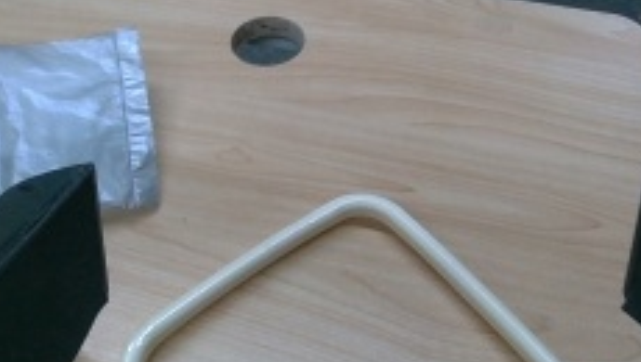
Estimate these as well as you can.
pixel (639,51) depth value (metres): 0.393
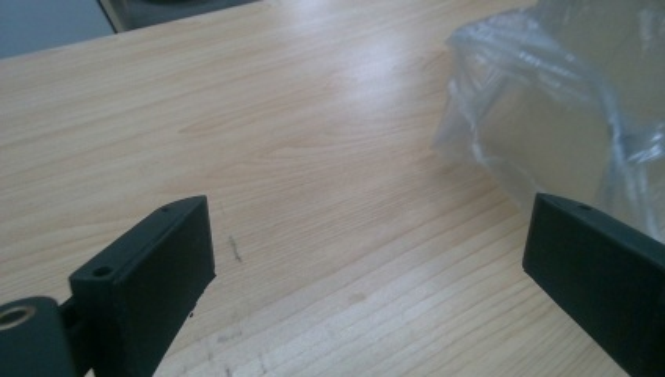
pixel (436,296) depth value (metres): 0.187
